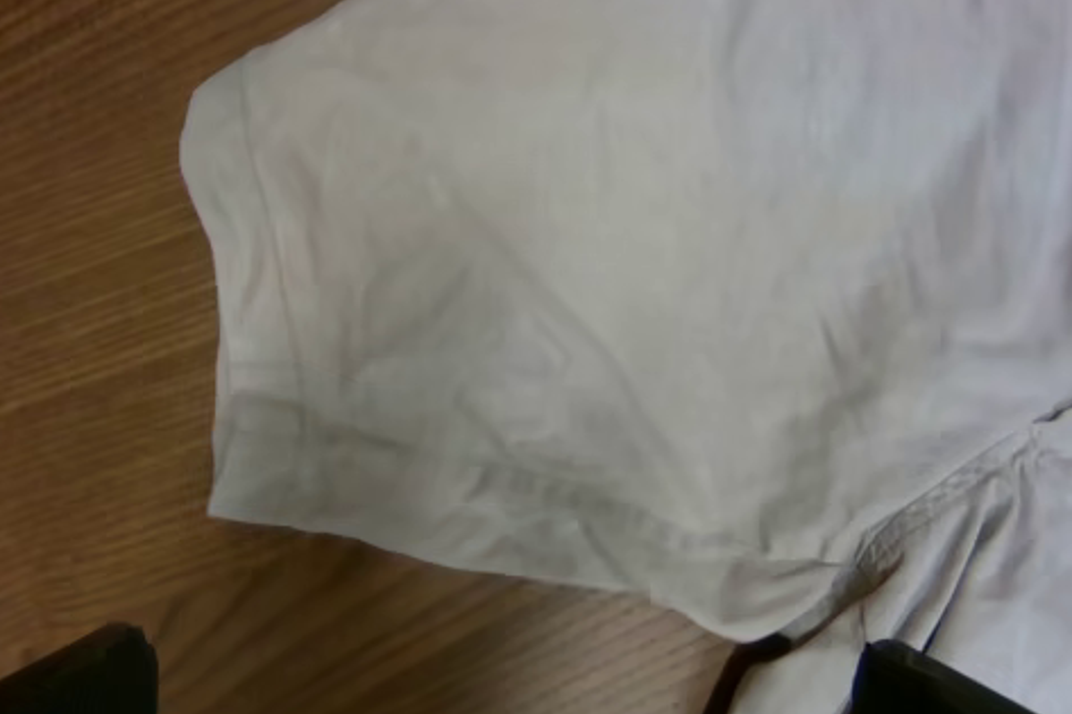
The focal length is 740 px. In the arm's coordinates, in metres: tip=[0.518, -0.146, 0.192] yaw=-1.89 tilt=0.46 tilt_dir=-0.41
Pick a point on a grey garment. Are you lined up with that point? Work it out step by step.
Grey garment: at (690, 264)
Spot straight below the gripper: (482, 490)
Gap right in the picture ≈ 0.082 m
Gap up in the picture ≈ 0.091 m
Picture right, in the arm's axes = (cos(yaw), sin(yaw)) = (cos(-1.89), sin(-1.89)) = (-0.314, -0.949)
Picture up, in the arm's axes = (-sin(yaw), cos(yaw)) = (0.949, -0.314)
Move = gap right × picture right + gap up × picture up = 0.082 × (-0.314, -0.949) + 0.091 × (0.949, -0.314) = (0.061, -0.106) m
Target = tip + move = (0.518, -0.146) + (0.061, -0.106) = (0.579, -0.252) m
Distance to move = √(0.061² + (-0.106)²) = 0.122 m
Lined up (within 0.02 m)? 0.122 ≥ 0.02, so no
